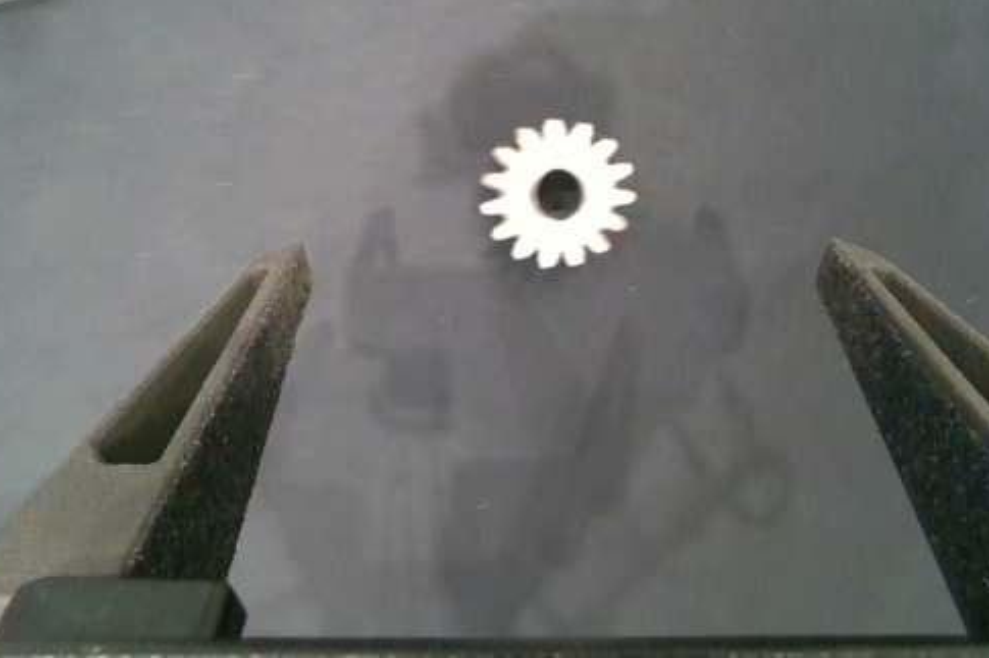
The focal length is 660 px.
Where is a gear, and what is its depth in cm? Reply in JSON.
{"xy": [559, 151], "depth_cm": 18.6}
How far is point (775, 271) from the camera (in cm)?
21.6
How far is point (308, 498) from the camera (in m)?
0.25
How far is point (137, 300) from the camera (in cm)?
22.9
